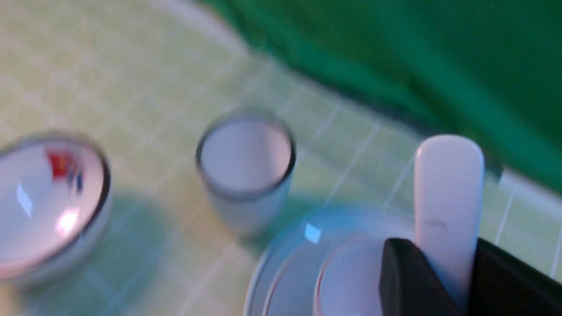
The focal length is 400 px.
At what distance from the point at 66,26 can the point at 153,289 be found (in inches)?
12.48

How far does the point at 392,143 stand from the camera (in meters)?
0.352

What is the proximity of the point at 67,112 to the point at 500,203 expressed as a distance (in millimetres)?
399

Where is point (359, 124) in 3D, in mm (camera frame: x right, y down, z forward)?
(65, -38, 369)

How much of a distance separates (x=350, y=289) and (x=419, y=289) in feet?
0.640

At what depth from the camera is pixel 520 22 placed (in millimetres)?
339

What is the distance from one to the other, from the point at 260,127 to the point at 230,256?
10.4 centimetres

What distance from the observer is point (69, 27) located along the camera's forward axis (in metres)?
0.438

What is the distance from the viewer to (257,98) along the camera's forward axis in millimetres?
387

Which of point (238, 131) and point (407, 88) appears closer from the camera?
point (238, 131)

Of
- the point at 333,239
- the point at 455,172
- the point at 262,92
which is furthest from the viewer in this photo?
the point at 262,92

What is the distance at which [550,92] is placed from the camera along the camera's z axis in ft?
1.160

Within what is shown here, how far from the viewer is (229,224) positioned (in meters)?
0.307

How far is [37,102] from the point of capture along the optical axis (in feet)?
1.292

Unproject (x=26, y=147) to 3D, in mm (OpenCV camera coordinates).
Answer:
(-195, -13, 296)

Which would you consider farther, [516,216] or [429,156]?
[516,216]

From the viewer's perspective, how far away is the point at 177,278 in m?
0.305
